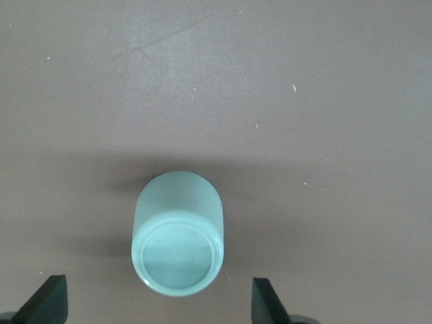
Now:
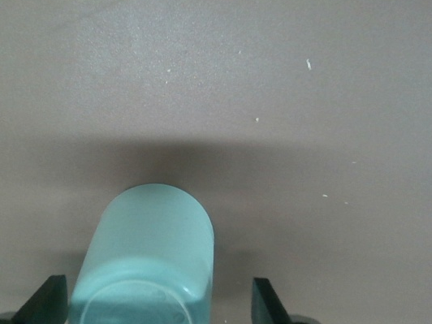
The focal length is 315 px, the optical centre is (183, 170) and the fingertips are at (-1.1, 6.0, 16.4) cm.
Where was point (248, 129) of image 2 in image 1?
[249, 133]
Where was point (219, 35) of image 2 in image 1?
[231, 65]
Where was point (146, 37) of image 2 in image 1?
[179, 65]
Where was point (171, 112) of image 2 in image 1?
[195, 119]
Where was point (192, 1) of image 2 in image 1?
[213, 41]
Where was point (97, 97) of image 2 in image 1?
[141, 106]
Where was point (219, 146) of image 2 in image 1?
[227, 149]
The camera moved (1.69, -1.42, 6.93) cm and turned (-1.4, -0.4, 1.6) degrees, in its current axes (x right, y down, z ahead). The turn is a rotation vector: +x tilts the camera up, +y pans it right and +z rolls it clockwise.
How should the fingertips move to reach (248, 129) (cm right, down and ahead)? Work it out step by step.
In image 1: (249, 133)
Lens distortion: small
Corrected for the turn = (249, 133) rotated by (1.4, 0.4, -1.6) degrees = (250, 123)
Disparity in y = 123 - 129 = -6 px, too small to triangulate
Depth by eye ~ 18.6 cm
Right of the camera = (x - centre x) * depth / focal length = (248 - 183) * 18.6 / 315 = 3.8 cm
Down from the camera = (y - centre y) * depth / focal length = (129 - 170) * 18.6 / 315 = -2.4 cm
From the fingertips = (right, down, depth) - fingertips = (3.8, -2.4, 18.6) - (-1.1, 6.0, 16.4) = (4.9, -8.4, 2.2) cm
Between the fingers? no
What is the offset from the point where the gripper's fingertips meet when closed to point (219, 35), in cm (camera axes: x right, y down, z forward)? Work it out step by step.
In image 1: (231, 65)
Lens distortion: small
Corrected for the turn = (231, 65) rotated by (1.4, 0.4, -1.6) degrees = (231, 55)
Disparity in y = 55 - 35 = 20 px
Pixels from centre = 55 - 170 = -115 px
Depth = (focal length * move down - pixels from centre * move ahead) / disparity = (315 * (-1.42) - (-115) * 6.93) / 20 = (-447.3 - (-796.95)) / 20 = 349.65 / 20 = 17.5 cm
Right of the camera = (x - centre x) * depth / focal length = (219 - 183) * 17.5 / 315 = 2.0 cm
Down from the camera = (y - centre y) * depth / focal length = (35 - 170) * 17.5 / 315 = -7.5 cm
From the fingertips = (right, down, depth) - fingertips = (2.0, -7.5, 17.5) - (-1.1, 6.0, 16.4) = (3.1, -13.5, 1.1) cm
Between the fingers? no
